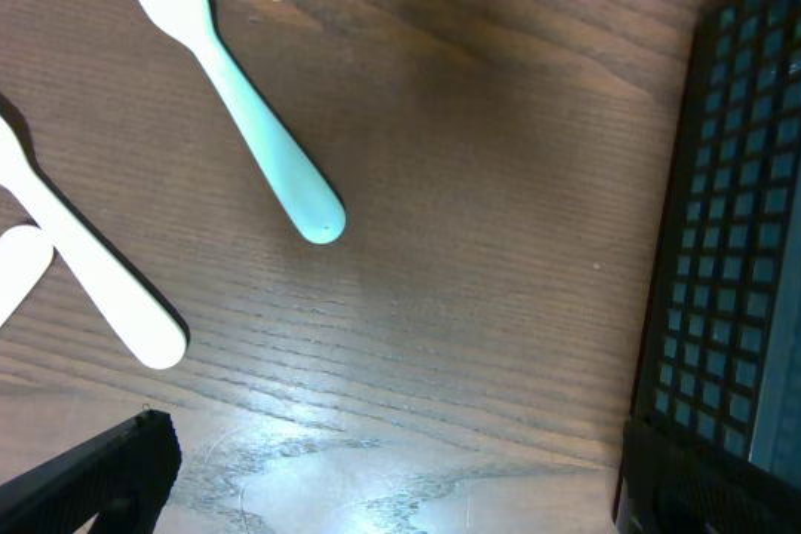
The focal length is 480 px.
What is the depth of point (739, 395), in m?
0.168
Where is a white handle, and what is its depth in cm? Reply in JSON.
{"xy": [17, 260], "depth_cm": 20.8}
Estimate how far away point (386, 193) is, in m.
0.224
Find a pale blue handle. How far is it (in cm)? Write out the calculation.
Location: (307, 198)
Endpoints: (206, 47), (334, 239)
Apparent size = √((334 − 206)² + (239 − 47)²) = 231 px
Physical size ≈ 10.2 cm
Depth = focal length × physical size ÷ apparent size = 480 × 10.2 ÷ 231 = 21.2 cm
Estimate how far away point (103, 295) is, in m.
0.212
